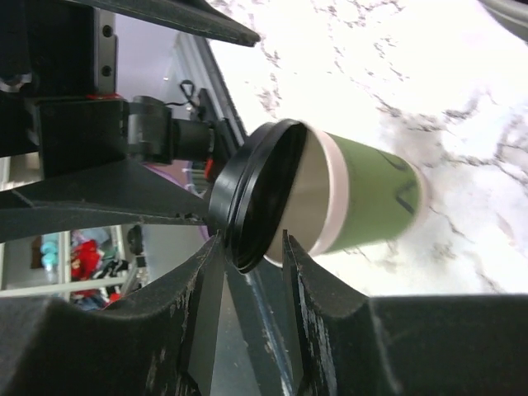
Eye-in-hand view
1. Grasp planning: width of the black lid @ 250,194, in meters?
about 0.036 m
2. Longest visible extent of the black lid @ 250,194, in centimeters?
about 6.8 cm
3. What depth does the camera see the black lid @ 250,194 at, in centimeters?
about 14.3 cm
